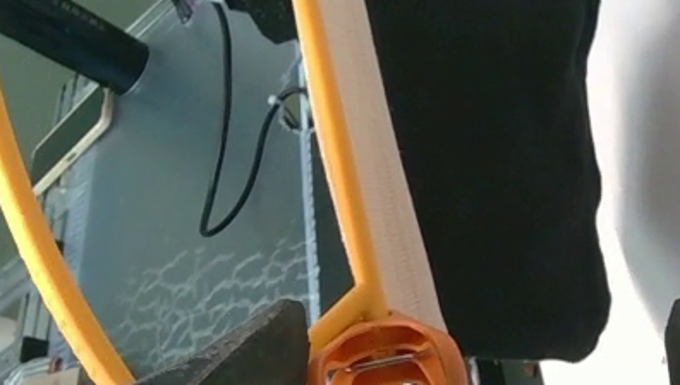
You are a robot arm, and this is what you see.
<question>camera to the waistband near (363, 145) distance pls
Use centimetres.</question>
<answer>About 19.6 cm.</answer>
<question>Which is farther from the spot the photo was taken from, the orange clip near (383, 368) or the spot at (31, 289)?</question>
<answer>The spot at (31, 289).</answer>
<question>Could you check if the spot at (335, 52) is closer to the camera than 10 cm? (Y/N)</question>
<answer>N.</answer>
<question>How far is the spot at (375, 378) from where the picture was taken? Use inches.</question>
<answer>About 6.3 in.</answer>
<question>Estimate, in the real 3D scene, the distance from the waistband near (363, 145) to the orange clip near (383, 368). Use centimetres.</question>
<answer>About 6.2 cm.</answer>
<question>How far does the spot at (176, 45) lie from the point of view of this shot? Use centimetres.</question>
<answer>About 91.0 cm.</answer>
